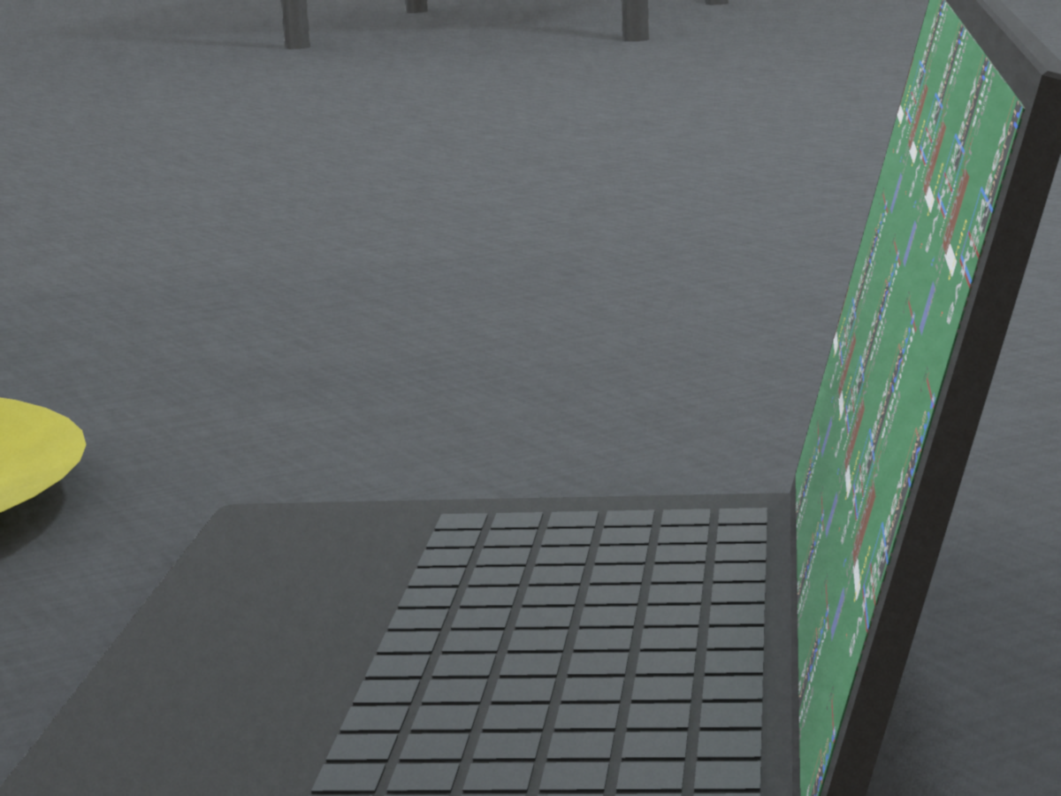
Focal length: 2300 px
larger camera distance the spot at <1055, 582> or the spot at <244, 401>: spot at <244, 401>
direct distance the spot at <687, 18>–the laptop at <617, 587> (centimetres): 194.5
estimated 3D distance, the spot at <244, 401> to the spot at <962, 271> (centimetres): 56.1
range the spot at <985, 159> to the spot at <388, 65> (centimetres): 181.4
the spot at <1055, 582> distance from the spot at <949, 482> (centimetres): 27.0
